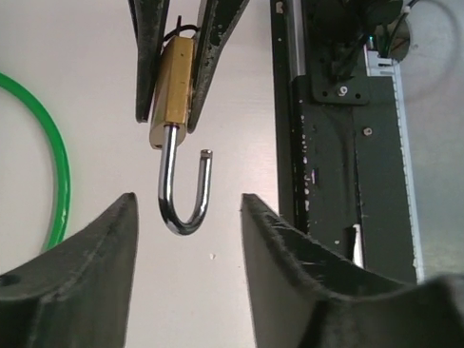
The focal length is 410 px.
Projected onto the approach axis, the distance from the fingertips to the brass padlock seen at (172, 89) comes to 22 mm.
